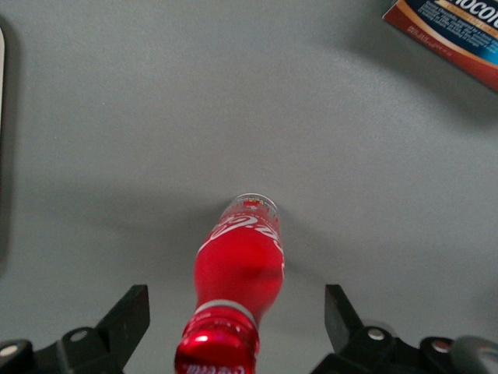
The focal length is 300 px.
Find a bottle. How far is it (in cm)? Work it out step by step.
Location: (240, 269)
Opposite edges: (194, 279), (276, 297)
Apparent size = √((276 - 194)² + (297 - 279)²) = 84 px
True size ≈ 4.2 cm
Depth = focal length · true size / apparent size = 300 · 4.2 / 84 = 15.0 cm
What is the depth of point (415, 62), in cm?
25.9
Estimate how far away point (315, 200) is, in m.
0.280
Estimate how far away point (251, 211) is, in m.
0.213
